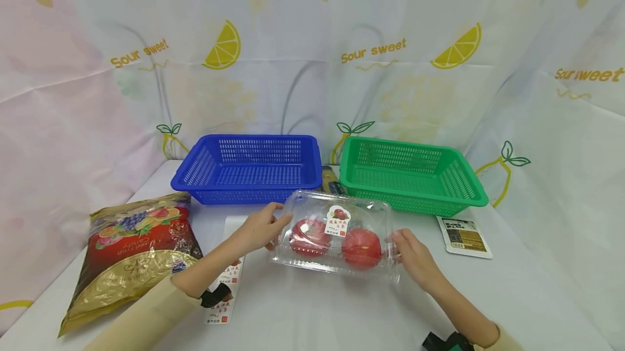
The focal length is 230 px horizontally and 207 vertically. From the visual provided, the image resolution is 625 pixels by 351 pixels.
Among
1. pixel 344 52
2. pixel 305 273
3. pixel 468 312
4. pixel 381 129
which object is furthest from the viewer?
pixel 381 129

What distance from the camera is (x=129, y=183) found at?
0.592m

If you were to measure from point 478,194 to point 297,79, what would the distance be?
0.539 m

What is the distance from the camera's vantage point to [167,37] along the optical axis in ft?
1.729

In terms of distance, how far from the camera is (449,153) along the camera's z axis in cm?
66.2

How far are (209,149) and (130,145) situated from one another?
0.187 metres

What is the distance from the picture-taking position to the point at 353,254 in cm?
39.3

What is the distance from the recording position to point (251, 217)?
396 mm

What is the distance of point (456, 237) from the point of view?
52.1 cm

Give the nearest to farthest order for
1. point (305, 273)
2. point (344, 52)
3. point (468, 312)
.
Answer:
point (468, 312)
point (305, 273)
point (344, 52)

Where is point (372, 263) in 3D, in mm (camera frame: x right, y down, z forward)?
(93, 169, 396)

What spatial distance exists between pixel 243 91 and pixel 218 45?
12.5 centimetres

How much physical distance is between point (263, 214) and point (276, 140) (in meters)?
0.346

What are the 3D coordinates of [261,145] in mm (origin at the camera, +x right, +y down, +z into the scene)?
(-173, -101, 698)

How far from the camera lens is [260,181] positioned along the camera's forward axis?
0.662m

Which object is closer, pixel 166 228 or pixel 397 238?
pixel 397 238

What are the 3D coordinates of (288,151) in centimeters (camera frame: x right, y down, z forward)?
(-9.4, -8.4, 71.1)

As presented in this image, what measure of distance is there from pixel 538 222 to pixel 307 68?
0.649 meters

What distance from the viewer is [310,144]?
2.241 feet

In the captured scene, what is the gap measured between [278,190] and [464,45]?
2.001ft

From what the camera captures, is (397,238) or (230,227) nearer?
(397,238)

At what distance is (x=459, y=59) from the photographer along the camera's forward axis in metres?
0.569

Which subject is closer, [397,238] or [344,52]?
[397,238]
